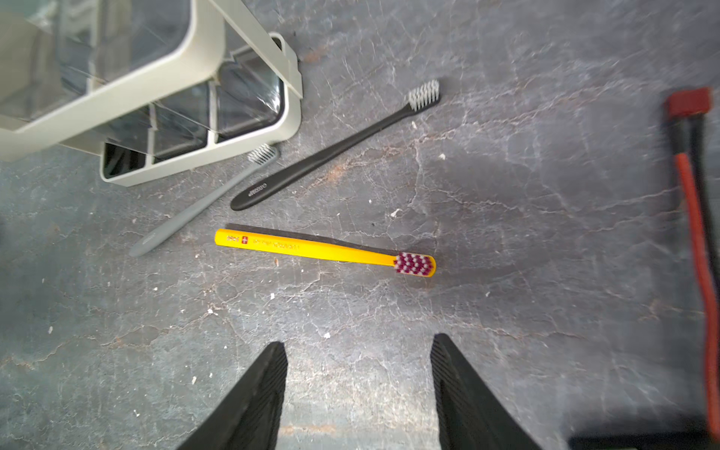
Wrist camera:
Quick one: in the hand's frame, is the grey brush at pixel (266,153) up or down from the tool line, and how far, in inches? Up by 1.6 inches
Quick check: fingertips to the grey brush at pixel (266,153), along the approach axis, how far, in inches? About 5.6 inches
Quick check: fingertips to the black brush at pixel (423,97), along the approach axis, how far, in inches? About 4.7 inches
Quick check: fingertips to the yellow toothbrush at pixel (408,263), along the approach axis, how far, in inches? About 2.6 inches
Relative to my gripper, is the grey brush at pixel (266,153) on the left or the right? Left
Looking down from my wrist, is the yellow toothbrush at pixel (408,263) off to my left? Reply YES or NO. NO
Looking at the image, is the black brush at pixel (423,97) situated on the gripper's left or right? Right
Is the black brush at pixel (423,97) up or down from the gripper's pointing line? Up
